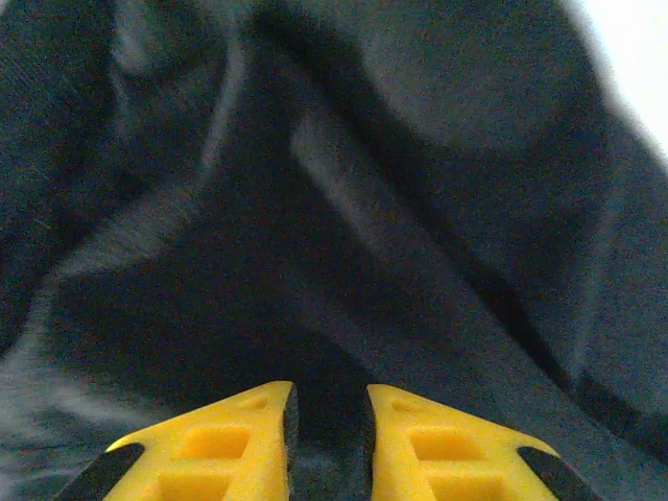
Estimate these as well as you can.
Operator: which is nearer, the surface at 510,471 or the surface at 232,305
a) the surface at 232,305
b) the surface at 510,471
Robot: b) the surface at 510,471
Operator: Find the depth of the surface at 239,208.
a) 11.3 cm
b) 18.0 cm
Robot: a) 11.3 cm
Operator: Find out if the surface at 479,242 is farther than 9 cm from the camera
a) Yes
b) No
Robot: a) Yes
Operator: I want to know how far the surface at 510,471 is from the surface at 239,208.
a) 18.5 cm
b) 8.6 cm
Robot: b) 8.6 cm
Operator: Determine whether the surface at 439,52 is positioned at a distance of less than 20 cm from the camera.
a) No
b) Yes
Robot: b) Yes
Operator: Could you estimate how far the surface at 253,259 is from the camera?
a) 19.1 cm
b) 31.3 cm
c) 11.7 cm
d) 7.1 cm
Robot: c) 11.7 cm
